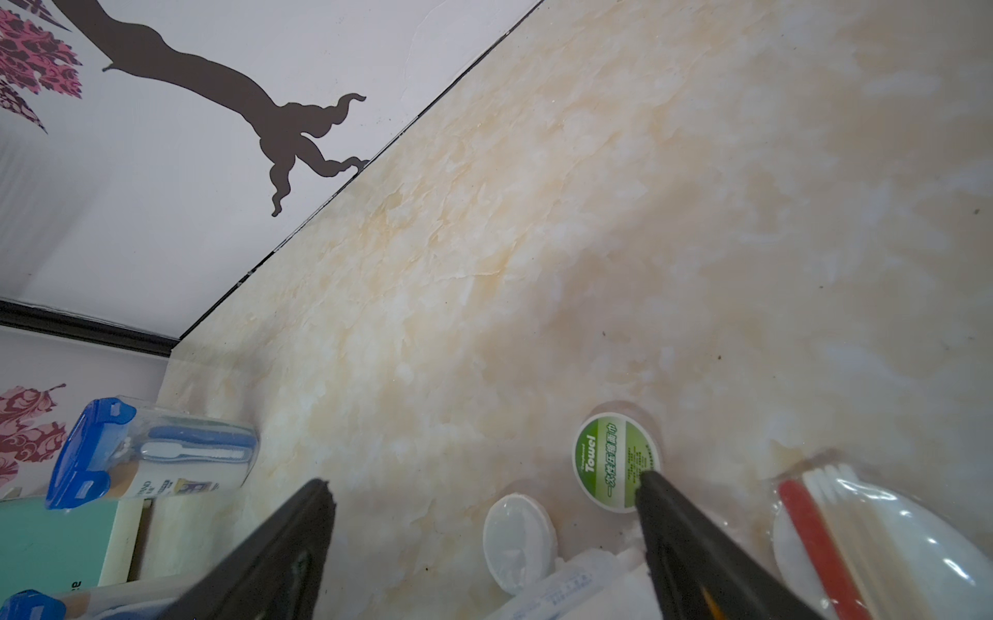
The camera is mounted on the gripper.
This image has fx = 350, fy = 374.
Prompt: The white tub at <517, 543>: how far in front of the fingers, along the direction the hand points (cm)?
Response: About 6.0 cm

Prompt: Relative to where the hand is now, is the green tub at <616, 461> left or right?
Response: Right

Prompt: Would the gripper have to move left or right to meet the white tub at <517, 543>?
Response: Right

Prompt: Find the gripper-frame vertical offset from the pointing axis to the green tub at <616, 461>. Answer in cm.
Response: 7.5 cm down

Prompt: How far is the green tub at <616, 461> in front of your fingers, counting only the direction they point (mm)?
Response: About 74 mm

